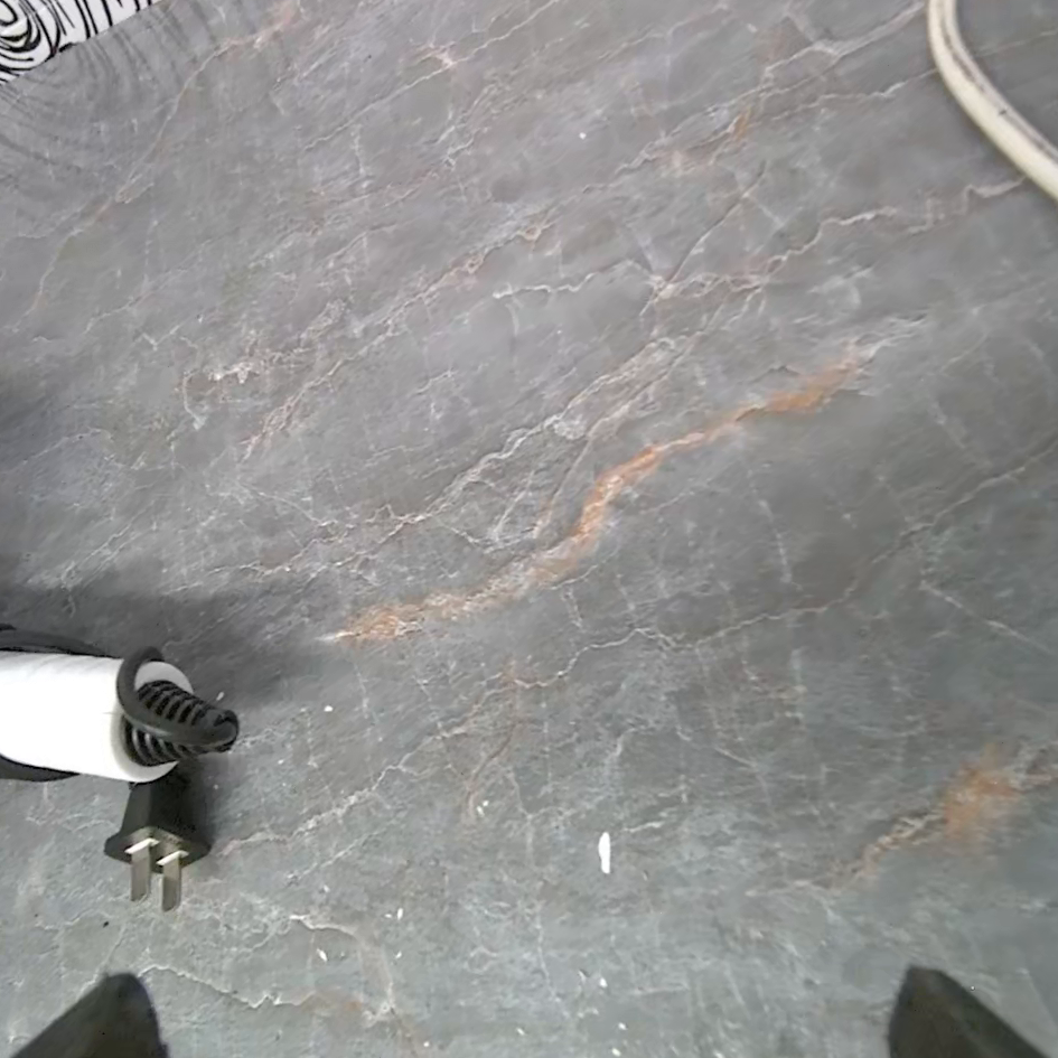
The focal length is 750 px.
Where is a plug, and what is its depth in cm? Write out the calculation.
Position in the image: (158, 842)
Edges: (123, 817), (205, 855)
Size in pixels = sqrt((205 - 123)^2 + (855 - 817)^2) = 90 px
Real size: about 2.8 cm
Depth = focal length * real size / size in pixels = 750 * 2.8 / 90 = 23.3 cm
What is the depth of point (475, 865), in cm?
20.5
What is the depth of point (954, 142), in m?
0.199
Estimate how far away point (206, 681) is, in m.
0.263
